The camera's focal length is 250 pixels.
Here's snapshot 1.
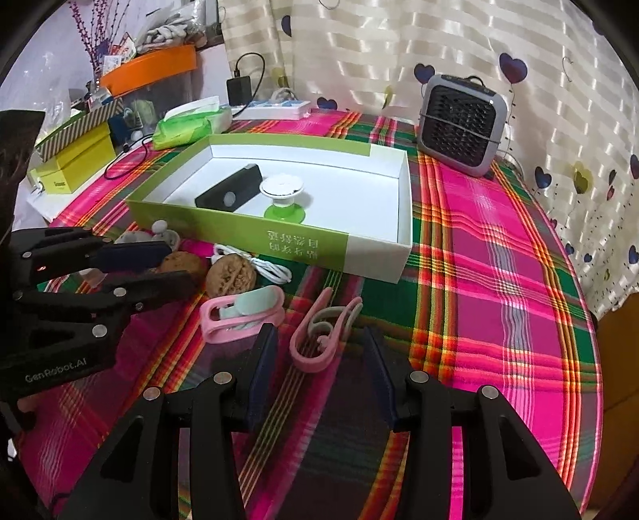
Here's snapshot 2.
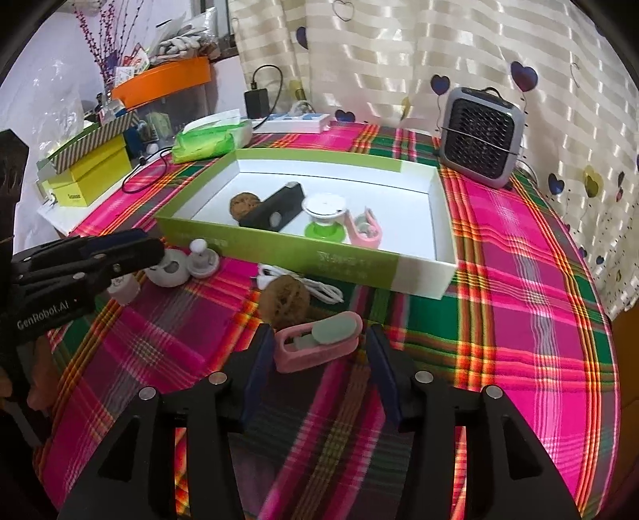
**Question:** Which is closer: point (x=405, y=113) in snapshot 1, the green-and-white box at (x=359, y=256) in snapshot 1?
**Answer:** the green-and-white box at (x=359, y=256) in snapshot 1

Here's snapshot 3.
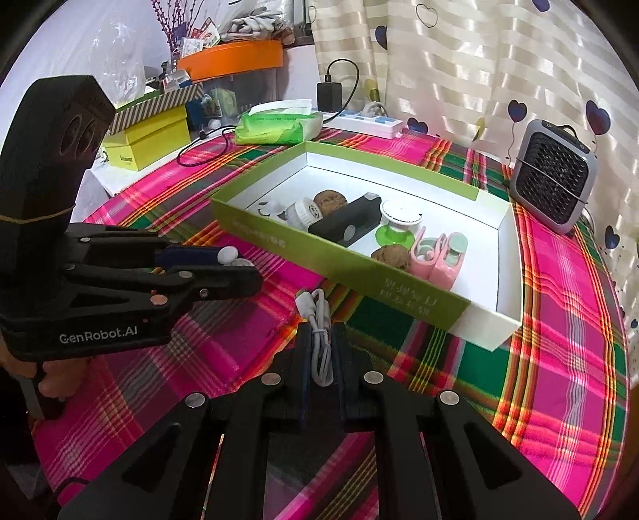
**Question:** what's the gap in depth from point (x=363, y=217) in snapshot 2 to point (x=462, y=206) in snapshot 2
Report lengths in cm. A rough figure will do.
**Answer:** roughly 5 centimeters

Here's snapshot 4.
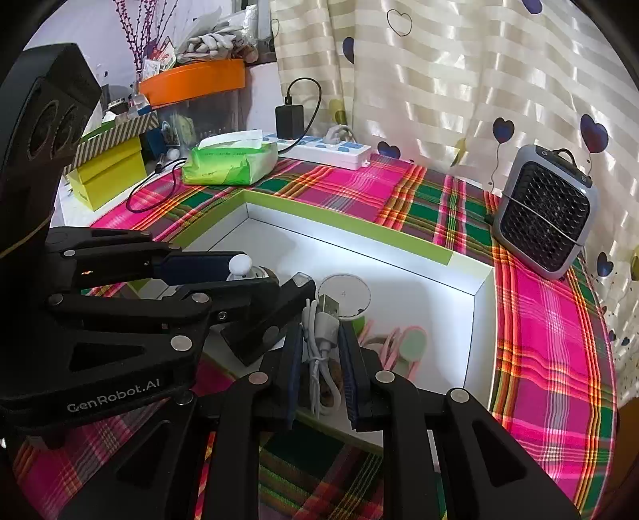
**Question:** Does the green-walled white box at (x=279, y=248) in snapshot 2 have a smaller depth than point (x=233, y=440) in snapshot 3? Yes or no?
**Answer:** no

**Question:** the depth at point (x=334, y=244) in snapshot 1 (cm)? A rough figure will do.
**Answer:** roughly 15 centimeters

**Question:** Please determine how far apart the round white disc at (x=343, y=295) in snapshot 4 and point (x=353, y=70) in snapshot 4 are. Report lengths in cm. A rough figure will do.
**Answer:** roughly 43 centimeters

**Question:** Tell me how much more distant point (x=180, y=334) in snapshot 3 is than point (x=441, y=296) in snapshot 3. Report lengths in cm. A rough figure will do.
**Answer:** roughly 2 centimeters

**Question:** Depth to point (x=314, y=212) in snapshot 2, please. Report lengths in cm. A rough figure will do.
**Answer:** roughly 17 centimeters

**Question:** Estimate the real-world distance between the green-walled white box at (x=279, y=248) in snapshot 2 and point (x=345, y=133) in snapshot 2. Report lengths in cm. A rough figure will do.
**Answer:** roughly 35 centimeters

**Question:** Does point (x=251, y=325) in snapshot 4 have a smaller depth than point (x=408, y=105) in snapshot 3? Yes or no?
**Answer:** yes

